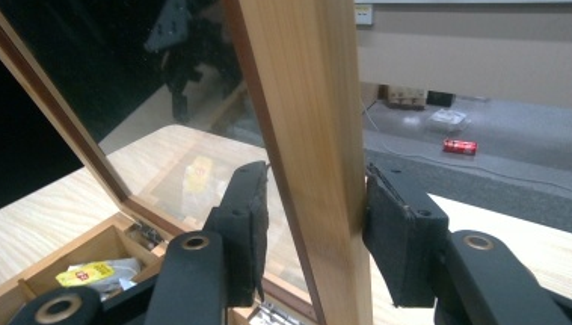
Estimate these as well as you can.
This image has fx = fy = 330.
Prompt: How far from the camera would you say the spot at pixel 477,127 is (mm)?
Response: Approx. 1764 millimetres

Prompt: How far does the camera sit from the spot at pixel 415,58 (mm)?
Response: Approx. 1394 millimetres

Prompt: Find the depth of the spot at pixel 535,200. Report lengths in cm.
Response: Approx. 127.4 centimetres

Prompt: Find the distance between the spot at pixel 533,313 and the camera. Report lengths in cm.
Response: Approx. 5.0 centimetres

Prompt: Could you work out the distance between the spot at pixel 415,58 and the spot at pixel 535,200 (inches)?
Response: Approx. 29.0 inches

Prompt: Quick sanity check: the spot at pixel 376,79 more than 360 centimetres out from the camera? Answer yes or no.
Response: No

